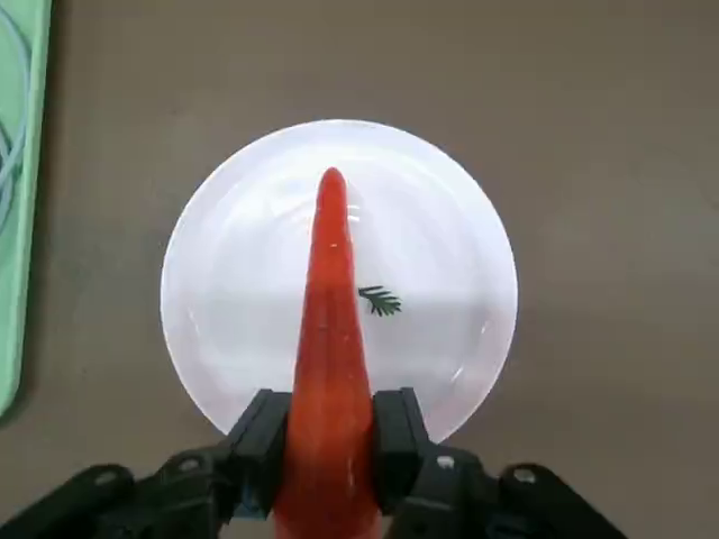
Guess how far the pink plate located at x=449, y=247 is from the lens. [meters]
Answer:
0.236
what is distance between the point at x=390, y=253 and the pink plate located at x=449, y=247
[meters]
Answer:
0.032
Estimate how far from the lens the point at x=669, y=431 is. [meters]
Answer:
0.255
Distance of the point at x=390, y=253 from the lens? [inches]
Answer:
9.3
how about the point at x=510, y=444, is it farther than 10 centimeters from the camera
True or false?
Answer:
True.
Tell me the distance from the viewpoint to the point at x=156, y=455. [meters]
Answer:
0.235
